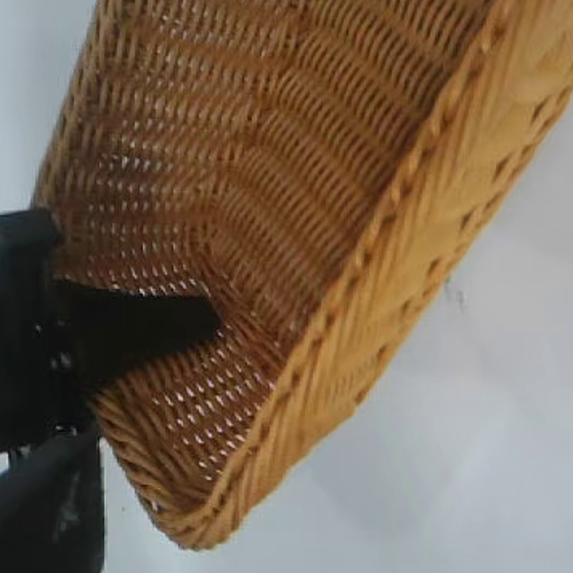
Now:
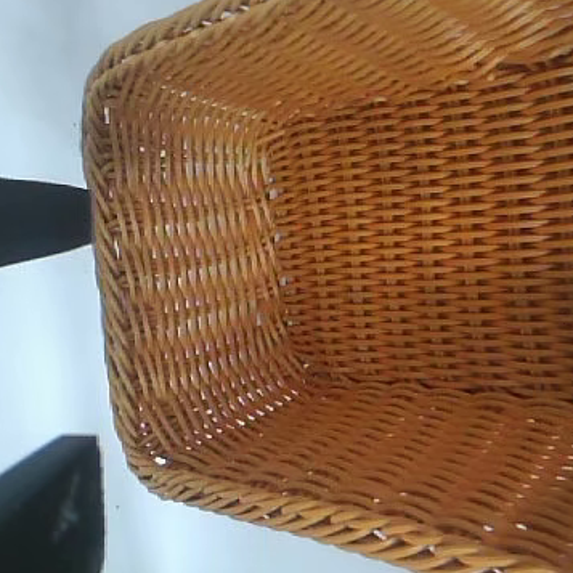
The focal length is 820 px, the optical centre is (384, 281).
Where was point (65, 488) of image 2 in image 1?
on the gripper
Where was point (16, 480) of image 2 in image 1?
on the gripper
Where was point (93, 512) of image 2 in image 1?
on the gripper
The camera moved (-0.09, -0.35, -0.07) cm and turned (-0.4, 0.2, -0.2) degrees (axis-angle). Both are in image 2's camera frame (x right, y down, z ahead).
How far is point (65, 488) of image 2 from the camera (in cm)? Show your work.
Same point in image 1: it moves with the camera, so can't triangulate
Depth ≈ 10.4 cm
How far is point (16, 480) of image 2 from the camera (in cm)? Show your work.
Same point in image 1: it moves with the camera, so can't triangulate
Depth ≈ 10.1 cm
